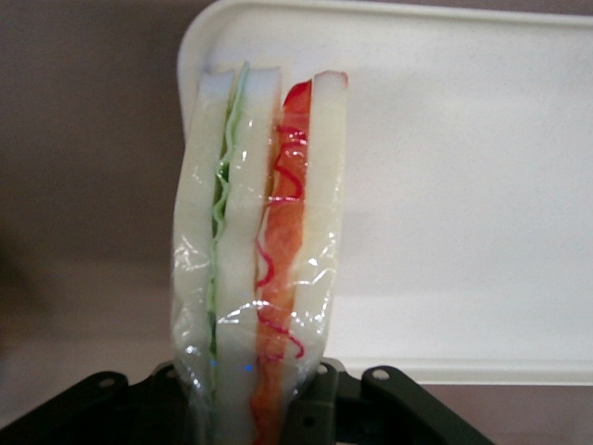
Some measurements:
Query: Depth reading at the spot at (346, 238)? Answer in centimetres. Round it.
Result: 23 centimetres
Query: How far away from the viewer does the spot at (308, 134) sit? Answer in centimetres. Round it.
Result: 11 centimetres
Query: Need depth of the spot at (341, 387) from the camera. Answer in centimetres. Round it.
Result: 11 centimetres
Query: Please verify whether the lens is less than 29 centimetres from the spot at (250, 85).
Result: yes
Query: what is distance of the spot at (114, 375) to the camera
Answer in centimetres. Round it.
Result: 11 centimetres
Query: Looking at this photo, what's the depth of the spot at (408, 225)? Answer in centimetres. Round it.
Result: 22 centimetres
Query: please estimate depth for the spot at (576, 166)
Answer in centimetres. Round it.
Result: 20 centimetres
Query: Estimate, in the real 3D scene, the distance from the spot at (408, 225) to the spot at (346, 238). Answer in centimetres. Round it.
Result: 4 centimetres
